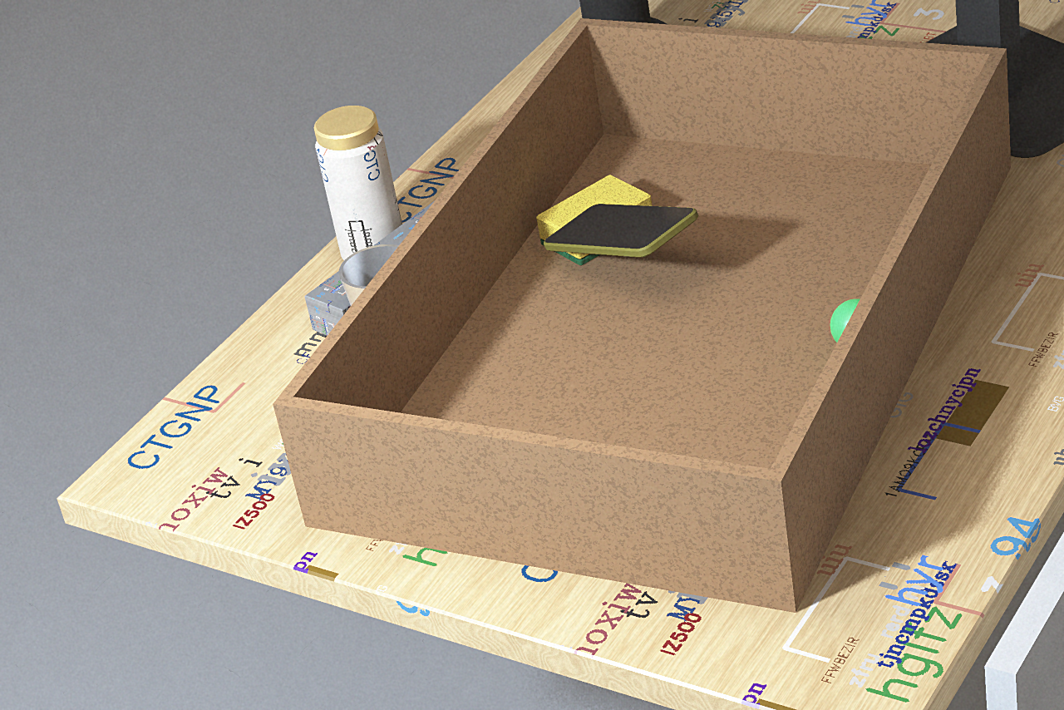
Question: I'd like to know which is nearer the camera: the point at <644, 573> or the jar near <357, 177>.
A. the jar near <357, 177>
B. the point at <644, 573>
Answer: B. the point at <644, 573>

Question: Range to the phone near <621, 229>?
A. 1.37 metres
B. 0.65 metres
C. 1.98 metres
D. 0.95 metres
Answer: C. 1.98 metres

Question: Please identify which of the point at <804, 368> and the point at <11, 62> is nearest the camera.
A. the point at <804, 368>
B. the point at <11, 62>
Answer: A. the point at <804, 368>

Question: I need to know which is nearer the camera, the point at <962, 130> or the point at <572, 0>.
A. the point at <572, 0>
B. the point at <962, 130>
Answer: B. the point at <962, 130>

